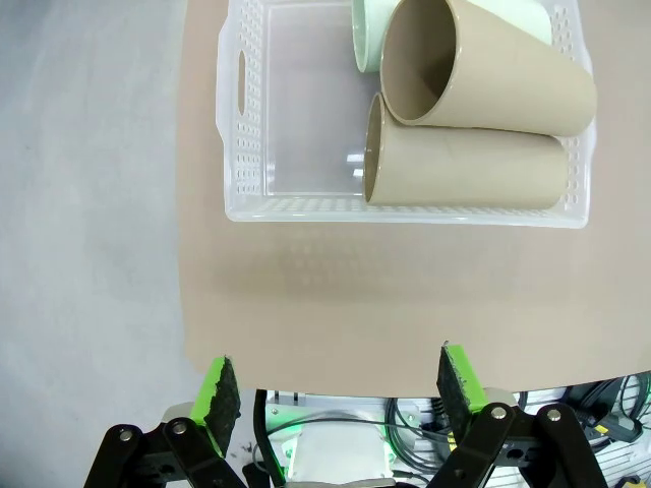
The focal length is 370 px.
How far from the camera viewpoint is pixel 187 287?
359 millimetres

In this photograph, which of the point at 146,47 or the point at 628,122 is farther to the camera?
the point at 146,47

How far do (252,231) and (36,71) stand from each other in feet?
5.442

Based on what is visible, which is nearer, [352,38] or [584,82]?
[584,82]

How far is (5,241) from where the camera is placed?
4.275ft

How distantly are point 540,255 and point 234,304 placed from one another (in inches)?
12.31

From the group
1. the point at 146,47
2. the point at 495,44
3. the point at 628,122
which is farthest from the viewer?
the point at 146,47

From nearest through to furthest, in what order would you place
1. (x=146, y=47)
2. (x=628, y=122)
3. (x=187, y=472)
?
(x=187, y=472) → (x=628, y=122) → (x=146, y=47)

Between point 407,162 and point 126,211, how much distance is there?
1287mm

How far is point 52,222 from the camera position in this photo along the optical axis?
1.269 m

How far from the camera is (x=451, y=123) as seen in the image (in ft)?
0.660

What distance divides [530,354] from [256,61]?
0.403 metres

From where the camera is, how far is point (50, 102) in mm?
1167

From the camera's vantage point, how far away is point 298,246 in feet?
1.121

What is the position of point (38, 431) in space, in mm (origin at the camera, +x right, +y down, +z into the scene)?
(-1758, 1119, 1553)

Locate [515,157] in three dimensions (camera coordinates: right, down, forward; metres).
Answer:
(0.138, -0.067, 0.238)

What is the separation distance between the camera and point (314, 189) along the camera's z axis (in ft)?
1.079

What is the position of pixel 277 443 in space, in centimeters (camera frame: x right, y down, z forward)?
(-7.8, 31.9, 54.4)

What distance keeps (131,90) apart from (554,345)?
1.438 meters

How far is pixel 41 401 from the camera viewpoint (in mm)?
1488

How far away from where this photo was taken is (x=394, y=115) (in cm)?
22.3

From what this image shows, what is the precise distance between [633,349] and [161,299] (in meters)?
1.399

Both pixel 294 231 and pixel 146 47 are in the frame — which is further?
pixel 146 47
